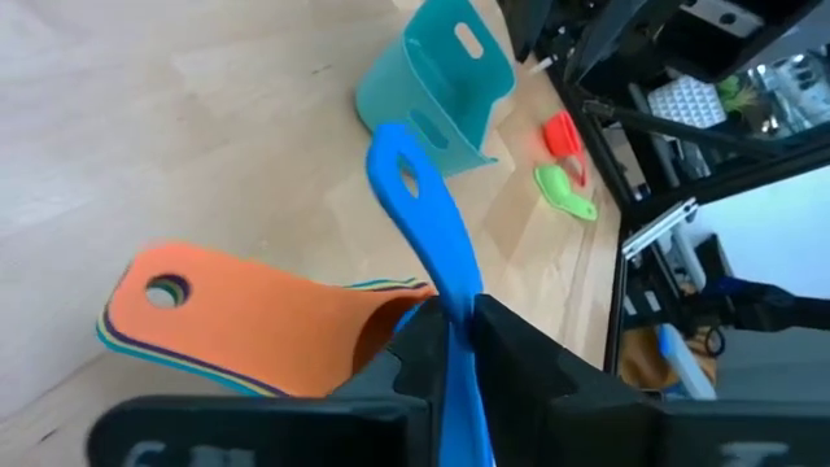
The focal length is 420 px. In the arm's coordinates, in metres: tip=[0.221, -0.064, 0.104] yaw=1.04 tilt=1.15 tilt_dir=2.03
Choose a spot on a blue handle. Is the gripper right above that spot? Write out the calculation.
Blue handle: pixel (422, 221)
Where the gripper would land: (341, 342)
Error right in the image ≈ -0.025 m, ignoring height (the point only appears right of the landing spot because of the viewpoint)
Error up in the image ≈ 0.012 m
Image right, in the arm's axes = (cos(yaw), sin(yaw)) = (cos(1.04), sin(1.04)) = (0.506, 0.862)
Image up, in the arm's axes = (-sin(yaw), cos(yaw)) = (-0.862, 0.506)
Move = error right × image right + error up × image up = -0.025 × (0.506, 0.862) + 0.012 × (-0.862, 0.506) = (-0.023, -0.015) m
New position = tip + move = (0.221, -0.064) + (-0.023, -0.015) = (0.198, -0.079) m
Distance to move = √((-0.023)² + (-0.015)²) = 0.027 m
Lined up (within 0.02 m)? 0.027 ≥ 0.02, so no
